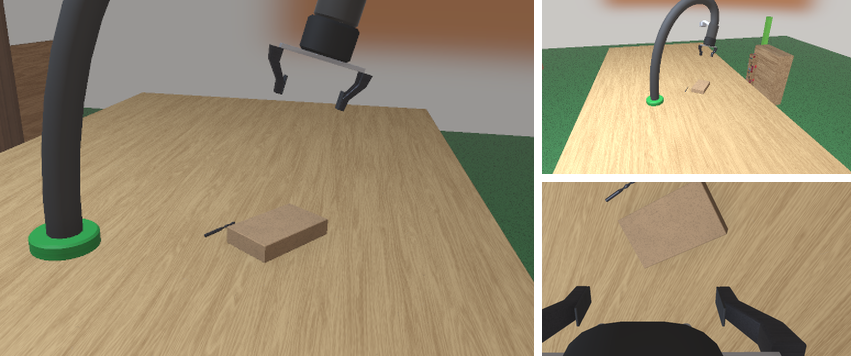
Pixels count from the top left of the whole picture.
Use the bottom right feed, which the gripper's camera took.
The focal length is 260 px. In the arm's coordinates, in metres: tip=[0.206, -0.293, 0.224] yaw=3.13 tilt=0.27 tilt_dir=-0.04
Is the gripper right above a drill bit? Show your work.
Drill bit: at (620, 190)
Where the gripper would land: (698, 226)
Offset right in the image ≈ -0.114 m
Offset up in the image ≈ 0.037 m
Image right, in the arm's axes = (cos(yaw), sin(yaw)) = (cos(3.13), sin(3.13)) = (-1.000, 0.012)
Image up, in the arm's axes = (-sin(yaw), cos(yaw)) = (-0.012, -1.000)
Move = offset right × image right + offset up × image up = -0.114 × (-1.000, 0.012) + 0.037 × (-0.012, -1.000) = (0.114, -0.038) m
Target = tip + move = (0.206, -0.293) + (0.114, -0.038) = (0.320, -0.331) m
Distance to move = √(0.114² + (-0.038)²) = 0.120 m
Lined up (within 0.02 m)? 0.120 ≥ 0.02, so no
